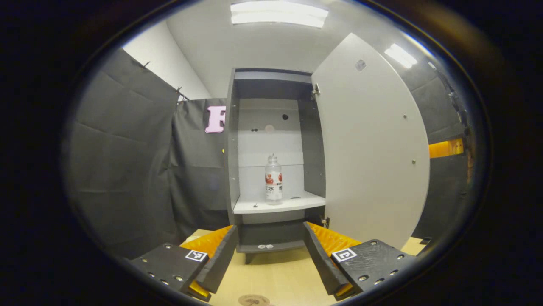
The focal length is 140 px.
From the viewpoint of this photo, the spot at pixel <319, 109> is 18.1 inches away.
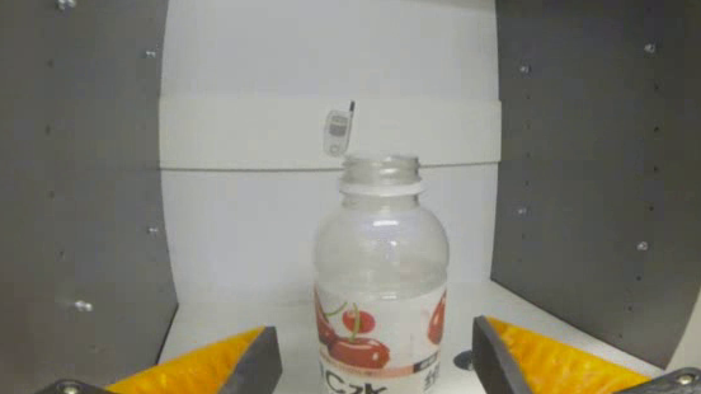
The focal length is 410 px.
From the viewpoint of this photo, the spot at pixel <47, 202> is 5.3 inches away.
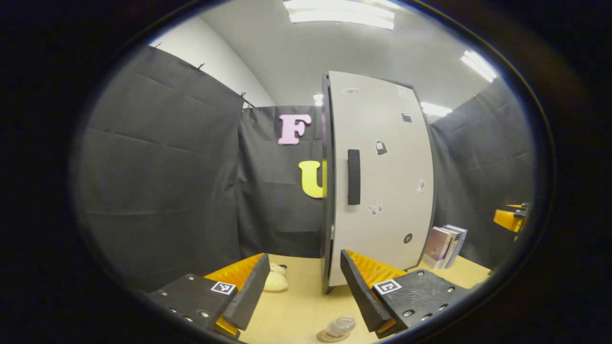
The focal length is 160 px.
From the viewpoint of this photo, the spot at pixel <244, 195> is 37.0 inches away.
